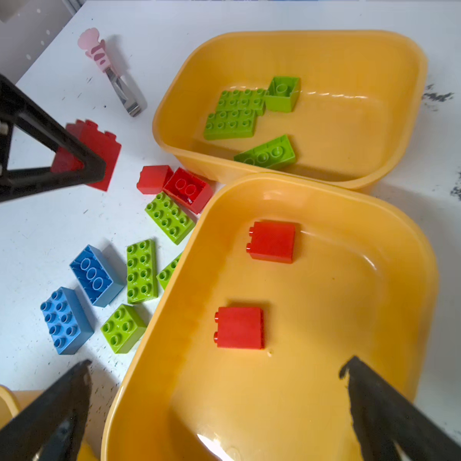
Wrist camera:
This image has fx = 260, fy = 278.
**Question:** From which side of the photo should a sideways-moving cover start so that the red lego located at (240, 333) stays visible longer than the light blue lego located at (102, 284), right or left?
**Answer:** left

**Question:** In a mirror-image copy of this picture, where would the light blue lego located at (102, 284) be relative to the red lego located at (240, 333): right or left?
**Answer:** right

